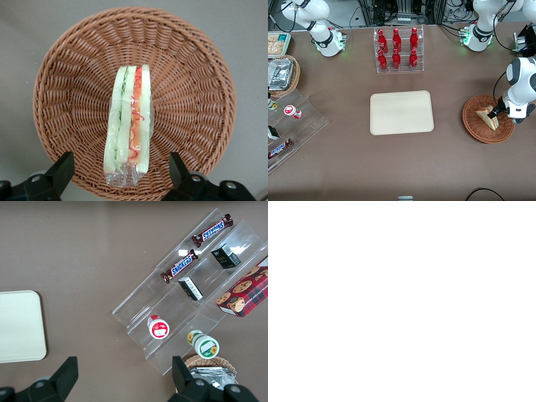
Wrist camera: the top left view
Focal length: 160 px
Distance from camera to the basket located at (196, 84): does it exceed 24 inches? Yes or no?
no
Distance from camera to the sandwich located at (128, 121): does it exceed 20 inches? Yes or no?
no
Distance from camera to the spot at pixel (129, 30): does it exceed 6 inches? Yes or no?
yes
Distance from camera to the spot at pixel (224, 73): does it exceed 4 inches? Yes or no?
yes
